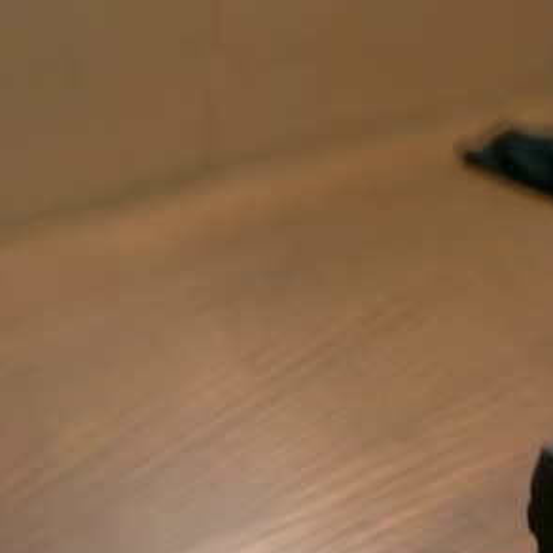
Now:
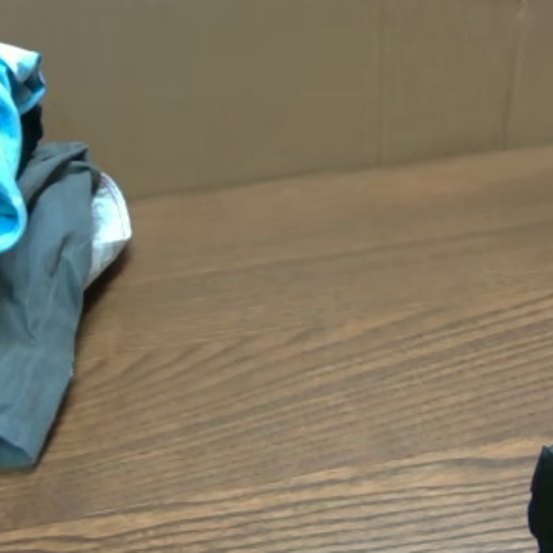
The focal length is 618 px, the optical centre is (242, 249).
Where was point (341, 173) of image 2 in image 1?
[62, 225]
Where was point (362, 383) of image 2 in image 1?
[85, 516]
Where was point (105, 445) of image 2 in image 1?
out of view
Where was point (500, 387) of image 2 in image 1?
[203, 495]
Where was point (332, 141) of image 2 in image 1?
[48, 195]
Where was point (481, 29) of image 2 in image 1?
[185, 80]
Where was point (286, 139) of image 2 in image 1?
out of view
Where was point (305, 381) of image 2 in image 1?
[32, 526]
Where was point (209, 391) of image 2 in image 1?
out of view
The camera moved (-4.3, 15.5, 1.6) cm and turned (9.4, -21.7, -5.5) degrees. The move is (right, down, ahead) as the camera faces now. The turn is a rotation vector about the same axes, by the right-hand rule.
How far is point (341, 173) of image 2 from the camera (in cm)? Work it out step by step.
In image 1: (62, 225)
Lens distortion: small
With the camera's turn undone = (62, 225) rotated by (-9.4, 21.7, 5.5) degrees = (299, 321)
Disparity in y = 321 - 173 = 148 px
Pixels from centre = 321 - 249 = 72 px
Depth = (focal length * move down - pixels from centre * move ahead) / disparity = (618 * 15.5 - 72 * 1.6) / 148 = (9579 - 115.2) / 148 = 9463.8 / 148 = 63.9 cm
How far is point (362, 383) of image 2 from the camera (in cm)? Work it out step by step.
In image 1: (85, 516)
Lens distortion: small
With the camera's turn undone = (85, 516) rotated by (-9.4, 21.7, 5.5) degrees = (288, 630)
Disparity in y = 630 - 383 = 247 px
Pixels from centre = 630 - 249 = 381 px
Depth = (focal length * move down - pixels from centre * move ahead) / disparity = (618 * 15.5 - 381 * 1.6) / 247 = (9579 - 609.6) / 247 = 8969.4 / 247 = 36.3 cm
